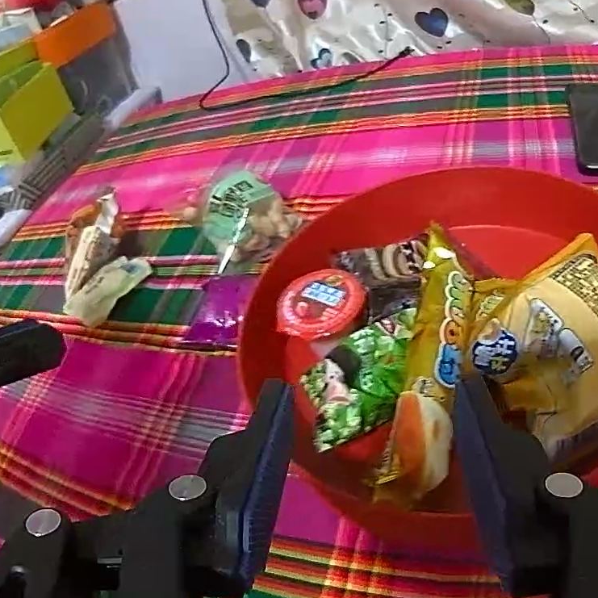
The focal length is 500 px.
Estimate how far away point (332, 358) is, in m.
0.23
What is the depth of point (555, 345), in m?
0.19
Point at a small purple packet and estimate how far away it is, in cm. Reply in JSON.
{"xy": [216, 324], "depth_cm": 29.0}
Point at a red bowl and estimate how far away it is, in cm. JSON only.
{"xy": [512, 218], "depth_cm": 31.4}
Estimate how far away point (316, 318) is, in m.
0.24
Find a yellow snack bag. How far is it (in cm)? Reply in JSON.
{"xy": [575, 345], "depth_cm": 18.2}
